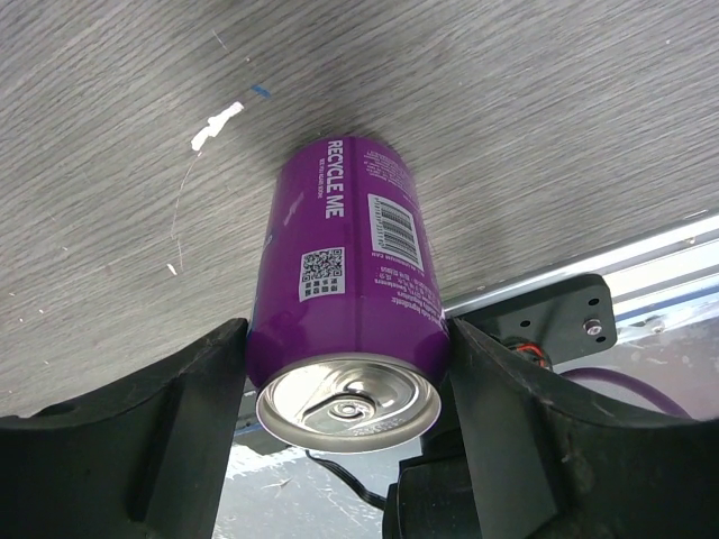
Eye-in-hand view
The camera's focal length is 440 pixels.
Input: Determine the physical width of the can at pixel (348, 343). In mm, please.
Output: About 59 mm
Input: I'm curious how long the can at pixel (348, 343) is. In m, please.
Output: About 0.118 m
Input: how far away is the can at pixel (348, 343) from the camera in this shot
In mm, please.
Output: About 111 mm
